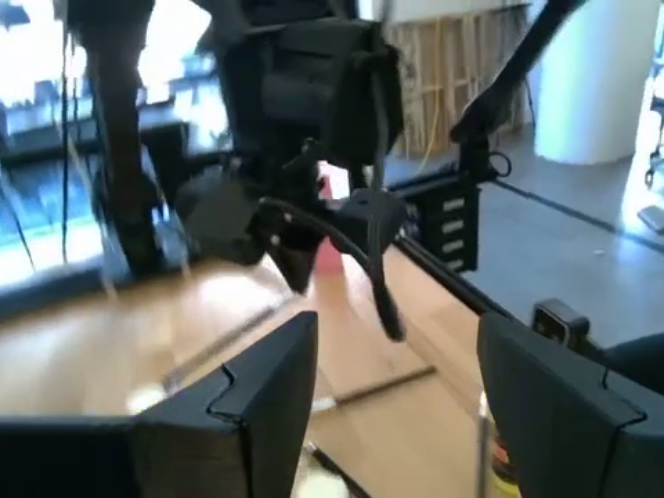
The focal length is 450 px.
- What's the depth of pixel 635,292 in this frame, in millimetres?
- About 1798mm from the camera.
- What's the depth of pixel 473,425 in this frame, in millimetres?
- About 376mm from the camera.
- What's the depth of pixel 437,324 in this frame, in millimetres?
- About 500mm from the camera.
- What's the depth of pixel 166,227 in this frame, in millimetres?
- About 737mm from the camera.
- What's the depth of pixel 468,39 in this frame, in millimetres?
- About 3410mm from the camera.
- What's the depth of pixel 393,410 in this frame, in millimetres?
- About 403mm from the camera.
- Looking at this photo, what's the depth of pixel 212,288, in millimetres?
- Roughly 640mm from the viewpoint.
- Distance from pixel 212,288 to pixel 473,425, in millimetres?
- Approximately 404mm.
